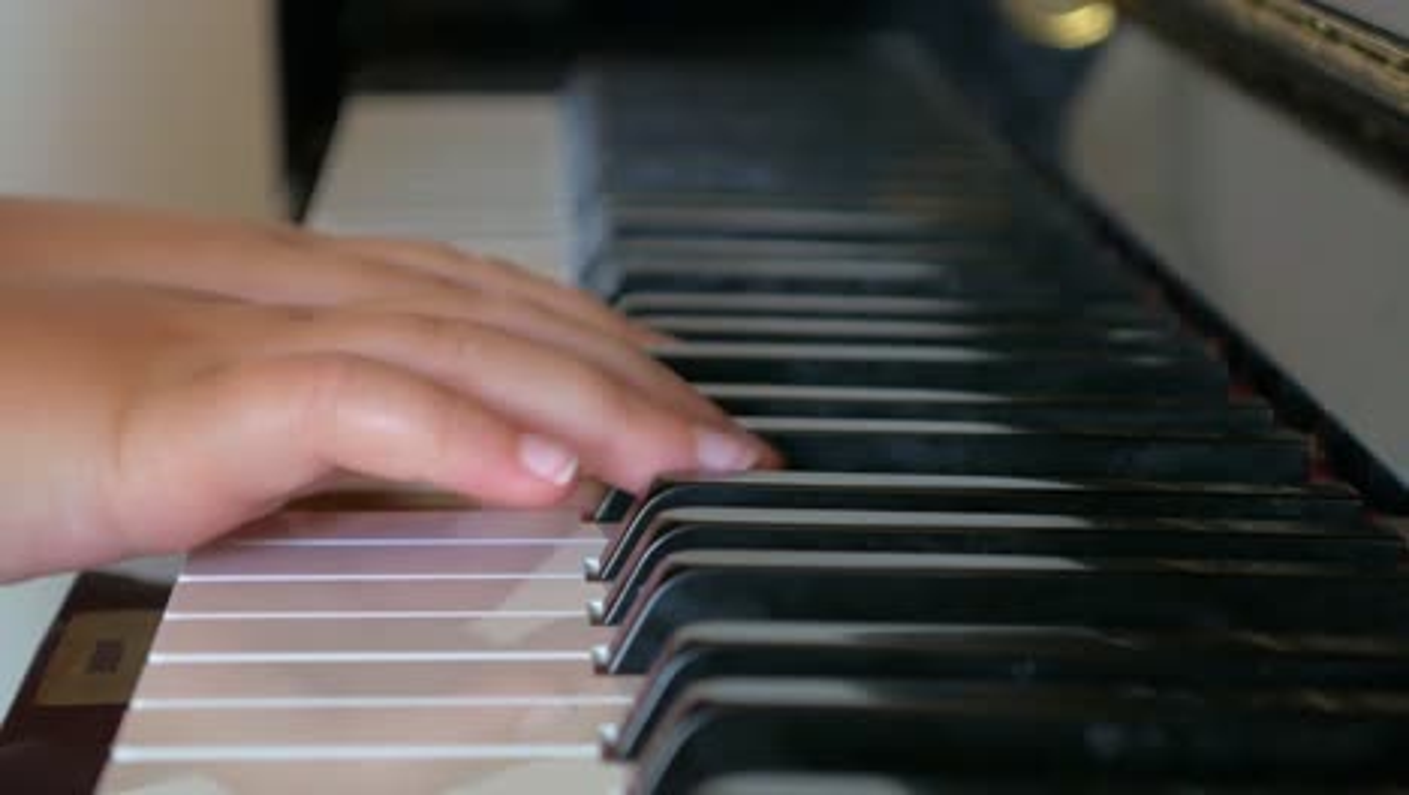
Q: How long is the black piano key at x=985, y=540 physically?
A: It measures roughly 9.2cm.
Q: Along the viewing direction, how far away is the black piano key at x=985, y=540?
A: Its depth is about 34.3cm.
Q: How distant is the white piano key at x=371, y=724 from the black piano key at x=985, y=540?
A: About 7.4cm.
